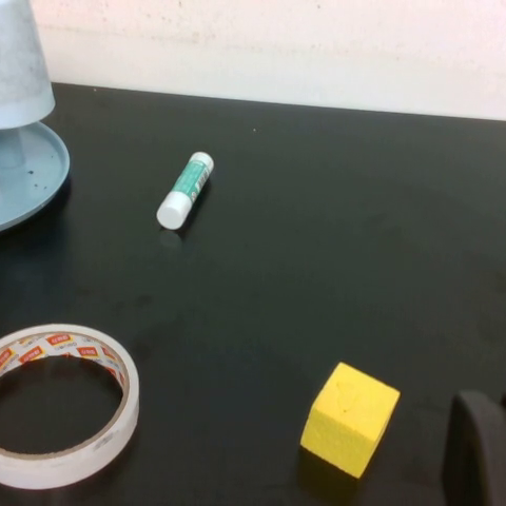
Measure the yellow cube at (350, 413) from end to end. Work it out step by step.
Real span ≈ 5.1 cm
Edge pixels: (326, 462), (370, 375)
Span in the image = √((370 - 326)² + (462 - 375)²) = 97 px
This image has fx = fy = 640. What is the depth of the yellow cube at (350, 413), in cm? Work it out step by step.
Distance = focal length · real span / span in the image = 640 · 5.1 / 97 = 33.6 cm
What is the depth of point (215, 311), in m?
0.416
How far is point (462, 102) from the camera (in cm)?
66.5
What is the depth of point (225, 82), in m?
0.657
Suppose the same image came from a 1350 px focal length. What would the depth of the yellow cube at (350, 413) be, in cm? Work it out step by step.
Distance = focal length · real span / span in the image = 1350 · 5.1 / 97 = 71.0 cm
